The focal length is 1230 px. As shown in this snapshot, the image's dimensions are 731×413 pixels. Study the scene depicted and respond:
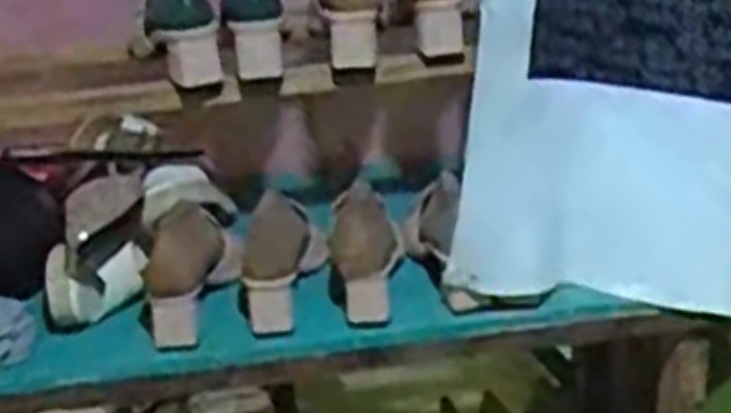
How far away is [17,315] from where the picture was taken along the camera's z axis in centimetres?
130.7

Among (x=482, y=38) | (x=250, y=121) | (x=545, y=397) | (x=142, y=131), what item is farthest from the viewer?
(x=545, y=397)

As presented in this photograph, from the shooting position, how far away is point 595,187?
129.6 centimetres

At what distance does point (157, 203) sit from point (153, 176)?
0.323ft

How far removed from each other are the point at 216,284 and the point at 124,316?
0.364 feet

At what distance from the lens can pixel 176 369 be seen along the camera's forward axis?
1.30 m

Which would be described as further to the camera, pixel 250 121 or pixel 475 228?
pixel 250 121

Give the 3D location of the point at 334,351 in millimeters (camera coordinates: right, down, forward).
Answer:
(-32, 152, 1298)

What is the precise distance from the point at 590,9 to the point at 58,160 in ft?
2.11

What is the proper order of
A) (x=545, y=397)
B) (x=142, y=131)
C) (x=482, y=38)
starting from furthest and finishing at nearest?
(x=545, y=397) > (x=142, y=131) > (x=482, y=38)

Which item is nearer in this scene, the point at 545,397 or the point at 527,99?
the point at 527,99

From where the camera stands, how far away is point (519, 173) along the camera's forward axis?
4.217 feet

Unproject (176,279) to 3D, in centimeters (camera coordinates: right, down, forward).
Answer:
(-19.9, 7.7, 128.8)

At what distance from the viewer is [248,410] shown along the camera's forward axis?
2.24 meters

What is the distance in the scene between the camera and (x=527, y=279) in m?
1.32

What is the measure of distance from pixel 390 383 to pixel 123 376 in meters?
1.00

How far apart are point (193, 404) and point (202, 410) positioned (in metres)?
0.02

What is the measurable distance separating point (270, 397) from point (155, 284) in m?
1.01

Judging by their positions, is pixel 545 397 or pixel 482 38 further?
pixel 545 397

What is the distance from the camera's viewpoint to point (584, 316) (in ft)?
4.45

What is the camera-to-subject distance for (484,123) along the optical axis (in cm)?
126.7

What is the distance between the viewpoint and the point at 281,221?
1359mm

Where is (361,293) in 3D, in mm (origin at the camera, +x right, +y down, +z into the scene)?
(-4, 91, 1288)
